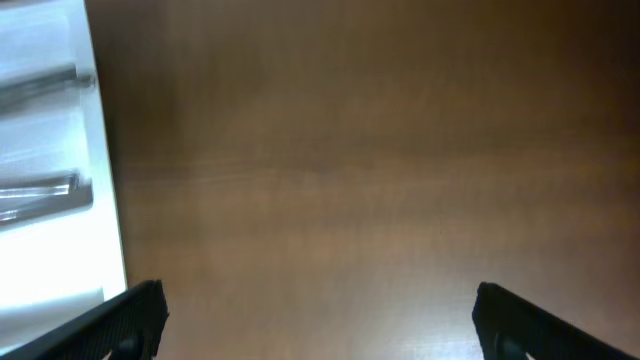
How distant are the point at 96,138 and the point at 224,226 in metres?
0.14

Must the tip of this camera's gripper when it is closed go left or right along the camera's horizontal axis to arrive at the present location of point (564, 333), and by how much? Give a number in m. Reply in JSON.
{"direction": "right", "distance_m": 0.049}

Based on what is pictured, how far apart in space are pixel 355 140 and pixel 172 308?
0.832ft

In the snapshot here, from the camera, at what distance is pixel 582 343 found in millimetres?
60

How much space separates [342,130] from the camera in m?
0.36

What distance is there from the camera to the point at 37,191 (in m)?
0.33

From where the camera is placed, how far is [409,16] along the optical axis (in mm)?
386

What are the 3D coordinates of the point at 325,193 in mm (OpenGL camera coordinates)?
(9, -16, -344)

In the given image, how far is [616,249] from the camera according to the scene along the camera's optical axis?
33.9 cm

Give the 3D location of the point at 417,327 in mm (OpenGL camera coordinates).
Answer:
(100, -148, -320)

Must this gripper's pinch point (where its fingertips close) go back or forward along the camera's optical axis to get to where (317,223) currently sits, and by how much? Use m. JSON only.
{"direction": "forward", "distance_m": 0.243}

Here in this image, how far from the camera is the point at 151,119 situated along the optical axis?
13.95 inches

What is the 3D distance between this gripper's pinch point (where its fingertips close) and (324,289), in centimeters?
24.3

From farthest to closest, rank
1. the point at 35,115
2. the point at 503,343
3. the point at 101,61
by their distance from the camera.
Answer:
the point at 101,61
the point at 35,115
the point at 503,343

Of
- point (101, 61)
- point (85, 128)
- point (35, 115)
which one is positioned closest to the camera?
point (85, 128)

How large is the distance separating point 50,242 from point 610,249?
57.7 cm

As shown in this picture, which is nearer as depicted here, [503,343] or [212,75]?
[503,343]

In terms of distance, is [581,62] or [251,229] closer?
[251,229]

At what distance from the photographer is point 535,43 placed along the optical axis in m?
0.38

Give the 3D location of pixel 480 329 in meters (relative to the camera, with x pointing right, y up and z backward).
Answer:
(0.047, -0.043, -0.092)

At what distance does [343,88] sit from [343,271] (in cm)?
20.0

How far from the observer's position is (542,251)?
33.7cm

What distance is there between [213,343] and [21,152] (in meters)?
0.28

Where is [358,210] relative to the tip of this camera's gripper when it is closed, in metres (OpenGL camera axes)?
(0.044, 0.002, -0.246)

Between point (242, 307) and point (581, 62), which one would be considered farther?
point (581, 62)

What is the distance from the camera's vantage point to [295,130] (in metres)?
0.36

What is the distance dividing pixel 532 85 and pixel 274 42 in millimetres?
303
